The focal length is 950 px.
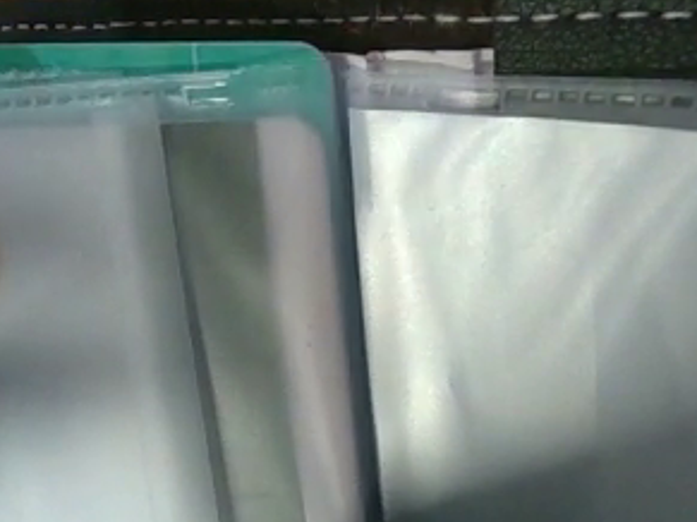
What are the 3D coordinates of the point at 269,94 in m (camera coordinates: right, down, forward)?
(-0.007, -0.014, 0.079)

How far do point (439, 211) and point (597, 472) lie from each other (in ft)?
0.082

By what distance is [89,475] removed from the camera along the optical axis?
9.6cm

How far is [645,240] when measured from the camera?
2.72 inches

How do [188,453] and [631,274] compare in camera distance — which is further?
[188,453]

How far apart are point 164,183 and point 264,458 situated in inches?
1.10

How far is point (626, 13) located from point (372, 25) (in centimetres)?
2.2

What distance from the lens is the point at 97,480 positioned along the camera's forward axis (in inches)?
3.77

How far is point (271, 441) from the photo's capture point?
9.0cm

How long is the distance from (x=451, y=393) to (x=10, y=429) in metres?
0.047

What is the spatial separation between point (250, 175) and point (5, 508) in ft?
0.159

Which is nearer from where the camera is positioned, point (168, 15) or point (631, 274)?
point (631, 274)

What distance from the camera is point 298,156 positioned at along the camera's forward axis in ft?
0.261

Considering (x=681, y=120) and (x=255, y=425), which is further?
(x=255, y=425)

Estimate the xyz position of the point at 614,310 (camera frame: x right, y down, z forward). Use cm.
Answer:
(2.0, 0.4, 7.2)

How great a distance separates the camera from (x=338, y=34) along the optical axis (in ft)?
0.270

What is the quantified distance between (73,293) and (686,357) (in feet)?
0.180

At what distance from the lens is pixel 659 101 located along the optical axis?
67mm

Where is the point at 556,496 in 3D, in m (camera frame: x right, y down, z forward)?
(0.018, 0.020, 0.080)

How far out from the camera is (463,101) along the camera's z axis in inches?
2.94

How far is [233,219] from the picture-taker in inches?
3.29
